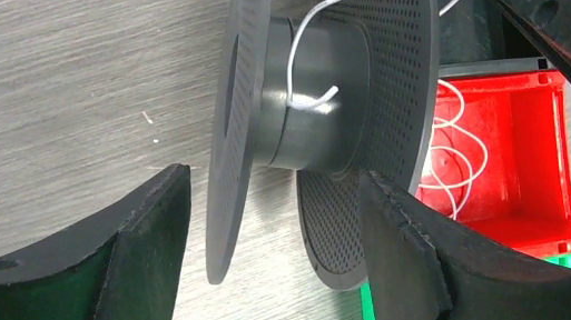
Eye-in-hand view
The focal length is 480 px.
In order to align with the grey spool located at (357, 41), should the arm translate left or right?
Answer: right
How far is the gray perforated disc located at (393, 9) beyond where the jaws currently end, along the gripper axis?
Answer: 8.3cm
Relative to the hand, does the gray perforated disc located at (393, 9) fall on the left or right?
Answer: right
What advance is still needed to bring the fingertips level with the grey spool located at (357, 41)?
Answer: 9.2cm
